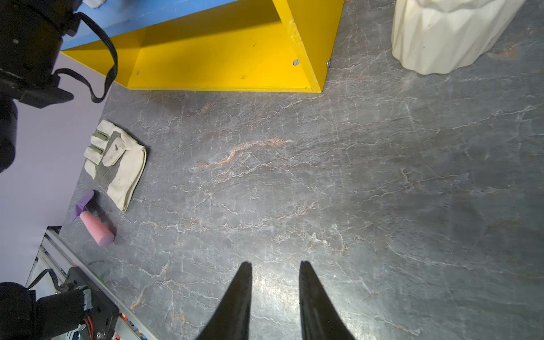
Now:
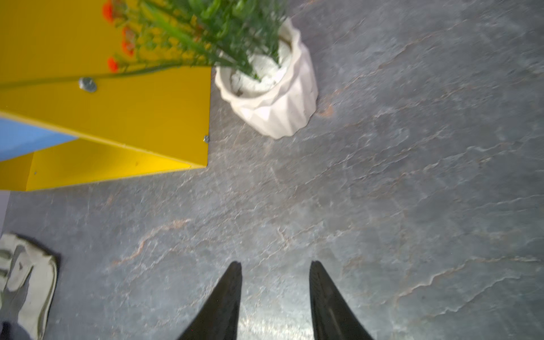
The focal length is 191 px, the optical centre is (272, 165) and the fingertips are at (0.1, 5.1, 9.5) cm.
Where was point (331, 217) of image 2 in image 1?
[483, 171]
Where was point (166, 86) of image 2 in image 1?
out of view
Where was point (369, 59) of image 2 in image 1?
out of view
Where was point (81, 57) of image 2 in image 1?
out of view
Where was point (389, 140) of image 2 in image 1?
out of view
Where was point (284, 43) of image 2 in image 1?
out of view
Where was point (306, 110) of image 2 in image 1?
[490, 41]
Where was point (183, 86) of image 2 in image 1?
out of view
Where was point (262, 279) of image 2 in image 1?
[370, 214]
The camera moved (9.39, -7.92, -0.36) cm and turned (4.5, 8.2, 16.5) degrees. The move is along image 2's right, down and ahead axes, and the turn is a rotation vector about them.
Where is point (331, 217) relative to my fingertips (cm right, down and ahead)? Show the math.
Same point in image 1: (483, 171)
Lens distortion: small
Corrected for the turn = (483, 171) rotated by (-4.5, -8.2, -16.5) degrees = (426, 135)
Parallax in x = 426 - 331 = 95 px
Pixels from centre = 426 - 272 = 154 px
Depth = (focal length * move right - pixels from centre * move ahead) / parallax = (191 * 9.39 - 154 * (-0.36)) / 95 = (1793.49 - (-55.44)) / 95 = 1848.93 / 95 = 19.5 cm
Right of the camera: about 6.0 cm
Down from the camera: about 5.0 cm
From the fingertips = (right, down, depth) - fingertips = (6.0, 5.0, 19.5) - (0.1, 5.1, 9.5) = (5.9, -0.1, 10.0) cm
Between the fingers? no
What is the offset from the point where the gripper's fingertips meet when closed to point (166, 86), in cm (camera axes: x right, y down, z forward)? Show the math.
Same point in image 1: out of view, so can't triangulate
Estimated depth: about 21.2 cm
Right of the camera: about -11.9 cm
Down from the camera: about -8.2 cm
From the fingertips = (right, down, depth) - fingertips = (-11.9, -8.2, 21.2) - (0.1, 5.1, 9.5) = (-12.0, -13.3, 11.7) cm
Between the fingers? no
